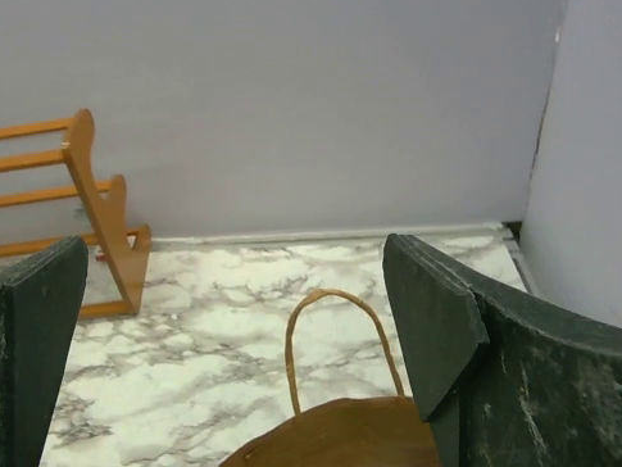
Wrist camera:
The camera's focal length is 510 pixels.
### Estimate how far the bag located at (373, 441) sits to the left or right of the gripper tips. Reply in plain English.
The side-to-side move that centers the gripper on the bag located at (373, 441) is 0.090 m to the right.

